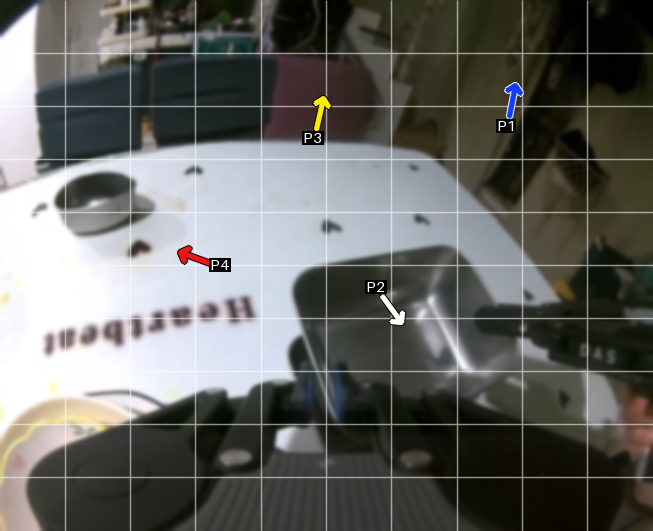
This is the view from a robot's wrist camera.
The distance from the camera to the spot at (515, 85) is 158 cm.
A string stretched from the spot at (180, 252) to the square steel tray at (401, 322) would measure 23 cm.
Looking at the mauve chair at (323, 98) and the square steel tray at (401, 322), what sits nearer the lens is the square steel tray.
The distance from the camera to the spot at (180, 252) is 30 cm.
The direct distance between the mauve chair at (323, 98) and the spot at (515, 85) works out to 155 cm.
